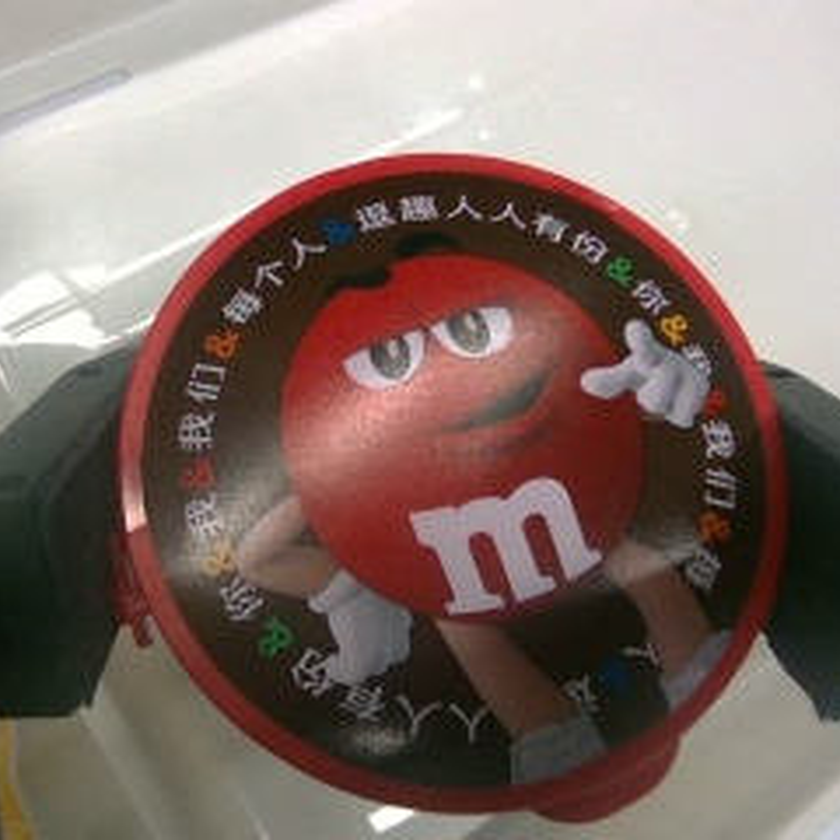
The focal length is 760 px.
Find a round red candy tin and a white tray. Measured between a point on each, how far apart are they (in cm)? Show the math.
Round red candy tin: at (449, 460), depth ≈ 7.9 cm
White tray: at (22, 148), depth ≈ 15.9 cm
Offset in the image plane ≈ 10.2 cm
Depth offset = 15.9 - 7.9 = 8.0 cm
Total distance = √(offset in the image plane² + depth offset²) = √(10.2² + 8.0²) = 13.0 cm
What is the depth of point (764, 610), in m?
0.078
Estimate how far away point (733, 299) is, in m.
0.185
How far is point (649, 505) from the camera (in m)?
0.080
